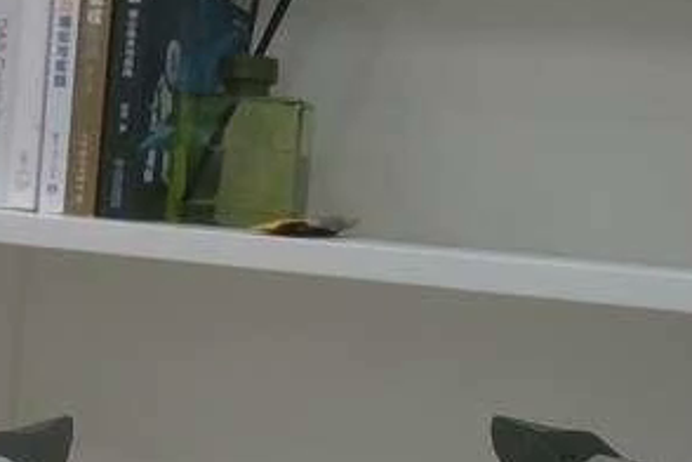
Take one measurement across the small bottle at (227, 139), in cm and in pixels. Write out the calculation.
True span ≈ 9.1 cm
Endpoints: (175, 136), (308, 145)
Span in the image = sqrt((308 - 175)^2 + (145 - 136)^2) = 133 px
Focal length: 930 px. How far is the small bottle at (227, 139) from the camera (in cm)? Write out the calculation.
Depth = focal length * true span / span in the image = 930 * 9.1 / 133 = 63.6 cm
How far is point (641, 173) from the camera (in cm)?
67.2
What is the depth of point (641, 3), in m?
0.672
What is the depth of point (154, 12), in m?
0.579
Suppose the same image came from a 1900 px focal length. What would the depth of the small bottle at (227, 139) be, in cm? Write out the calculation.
Depth = focal length * true span / span in the image = 1900 * 9.1 / 133 = 130.0 cm
